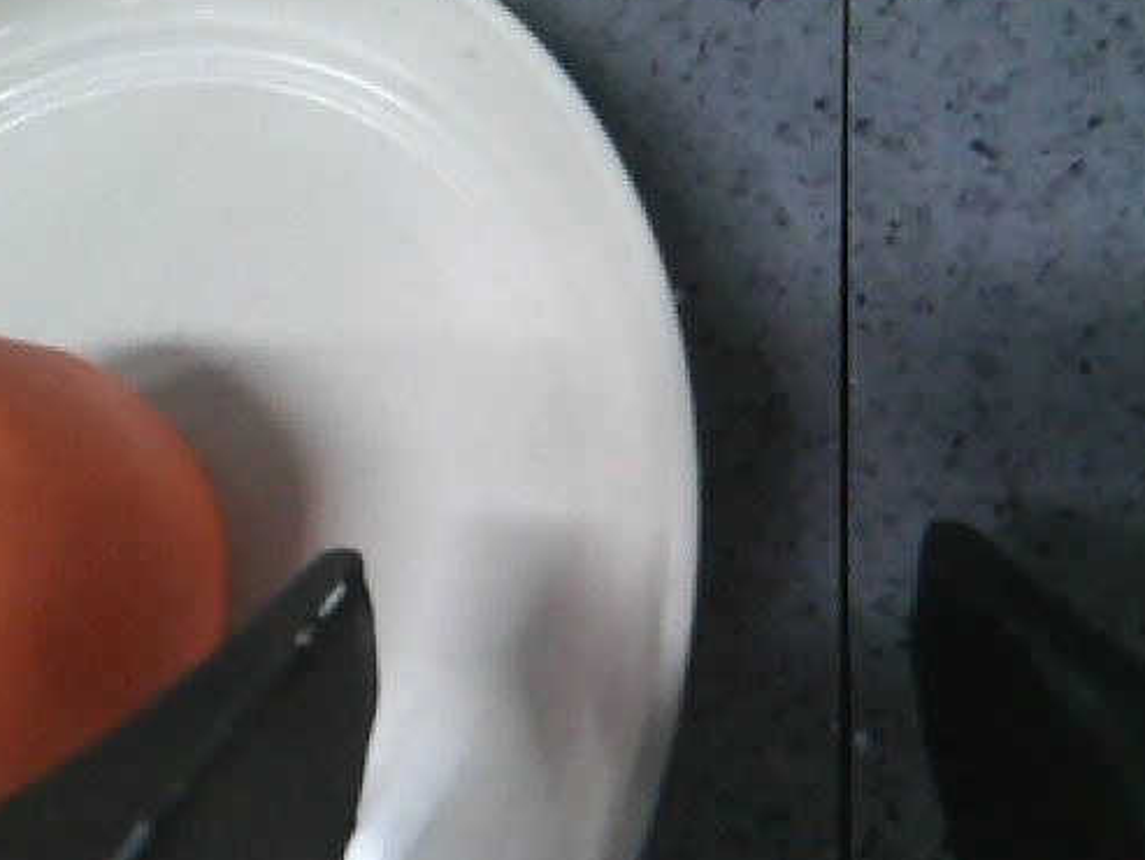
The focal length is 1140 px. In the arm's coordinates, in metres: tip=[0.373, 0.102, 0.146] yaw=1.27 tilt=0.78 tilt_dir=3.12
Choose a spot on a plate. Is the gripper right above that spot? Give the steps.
Plate: pixel (231, 149)
Where the gripper would land: (671, 627)
Gap right in the image: about -0.074 m
Gap up in the image: about 0.080 m
Image right, in the arm's axes = (cos(yaw), sin(yaw)) = (cos(1.27), sin(1.27)) = (0.296, 0.955)
Image up, in the arm's axes = (-sin(yaw), cos(yaw)) = (-0.955, 0.296)
Move = gap right * image right + gap up * image up = -0.074 * (0.296, 0.955) + 0.080 * (-0.955, 0.296) = (-0.098, -0.047) m
New position = tip + move = (0.373, 0.102) + (-0.098, -0.047) = (0.275, 0.055) m
Distance to move = sqrt((-0.098)^2 + (-0.047)^2) = 0.109 m
Lined up (within 0.02 m)? 0.109 >= 0.02, so no
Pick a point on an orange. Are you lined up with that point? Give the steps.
Orange: pixel (61, 524)
Where the gripper would land: (671, 627)
Gap right in the image: about -0.060 m
Gap up in the image: about 0.012 m
Image right, in the arm's axes = (cos(yaw), sin(yaw)) = (cos(1.27), sin(1.27)) = (0.296, 0.955)
Image up, in the arm's axes = (-sin(yaw), cos(yaw)) = (-0.955, 0.296)
Move = gap right * image right + gap up * image up = -0.060 * (0.296, 0.955) + 0.012 * (-0.955, 0.296) = (-0.029, -0.054) m
New position = tip + move = (0.373, 0.102) + (-0.029, -0.054) = (0.344, 0.048) m
Distance to move = sqrt((-0.029)^2 + (-0.054)^2) = 0.061 m
Lined up (within 0.02 m)? 0.061 >= 0.02, so no
